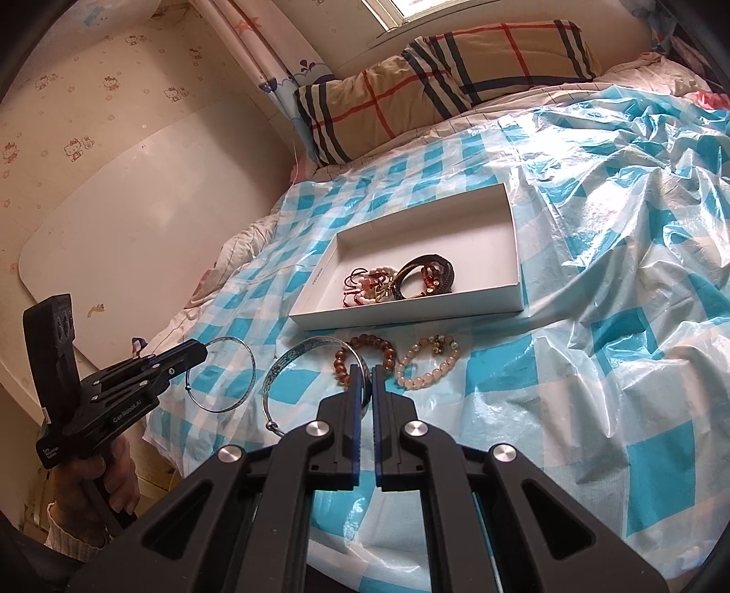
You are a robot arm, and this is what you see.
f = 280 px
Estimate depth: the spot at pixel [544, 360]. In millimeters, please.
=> It's about 168 mm away.
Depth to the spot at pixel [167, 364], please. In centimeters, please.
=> Approximately 17.6 cm.
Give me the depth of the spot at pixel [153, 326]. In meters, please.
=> 0.711 m from the camera.
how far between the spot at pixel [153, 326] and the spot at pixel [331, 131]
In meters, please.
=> The distance is about 0.958 m.
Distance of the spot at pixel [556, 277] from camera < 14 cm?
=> No
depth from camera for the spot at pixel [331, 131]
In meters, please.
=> The camera is 0.942 m from the spot at pixel [331, 131].
